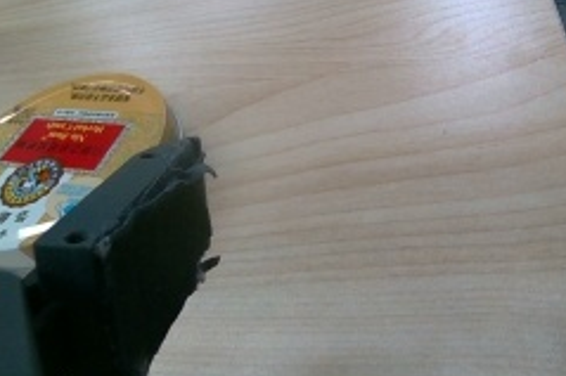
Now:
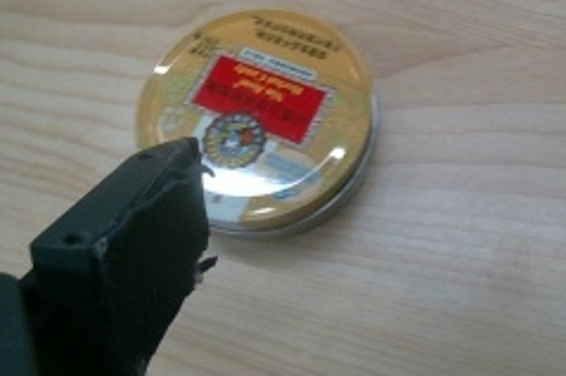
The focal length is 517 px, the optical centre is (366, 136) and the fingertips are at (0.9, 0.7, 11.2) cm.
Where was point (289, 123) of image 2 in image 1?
[86, 156]
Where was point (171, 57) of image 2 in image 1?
out of view
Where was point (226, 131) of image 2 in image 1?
[25, 175]
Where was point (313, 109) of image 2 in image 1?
[111, 141]
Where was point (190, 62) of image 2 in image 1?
[5, 130]
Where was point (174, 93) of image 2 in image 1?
out of view
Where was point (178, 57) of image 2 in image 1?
out of view
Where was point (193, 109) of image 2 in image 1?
out of view
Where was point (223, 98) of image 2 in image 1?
[29, 150]
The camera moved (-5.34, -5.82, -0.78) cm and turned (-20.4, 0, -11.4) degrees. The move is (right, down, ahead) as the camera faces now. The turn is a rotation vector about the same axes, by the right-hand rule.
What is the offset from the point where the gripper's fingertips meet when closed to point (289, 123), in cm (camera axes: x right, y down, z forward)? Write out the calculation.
In image 1: (86, 156)
Lens distortion: small
Without the rotation = (86, 156) rotated by (20.4, 0, 11.4) degrees = (87, -95)
Disparity in y = -95 - 123 = -218 px
Pixels from centre = -95 - 136 = -231 px
Depth = (focal length × move down - pixels from centre × move ahead) / disparity = (517 × (-5.82) - (-231) × (-0.78)) / (-218) = (-3008.94 - 180.18) / (-218) = -3189.12 / (-218) = 14.6 cm
Right of the camera = (x - centre x) × depth / focal length = (289 - 366) × 14.6 / 517 = -2.2 cm
Down from the camera = (y - centre y) × depth / focal length = (123 - 136) × 14.6 / 517 = -0.4 cm
From the fingertips = (right, down, depth) - fingertips = (-2.2, -0.4, 14.6) - (0.9, 0.7, 11.2) = (-3.1, -1.1, 3.4) cm
Would the fingertips close on that exact spot? no
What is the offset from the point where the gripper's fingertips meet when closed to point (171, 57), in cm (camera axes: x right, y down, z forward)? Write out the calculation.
In image 1: out of view, so can't triangulate
Estimated depth ≈ 15.7 cm
Right of the camera = (x - centre x) × depth / focal length = (171 - 366) × 15.7 / 517 = -5.9 cm
Down from the camera = (y - centre y) × depth / focal length = (57 - 136) × 15.7 / 517 = -2.4 cm
From the fingertips = (right, down, depth) - fingertips = (-5.9, -2.4, 15.7) - (0.9, 0.7, 11.2) = (-6.8, -3.1, 4.5) cm
Would the fingertips close on that exact spot? no
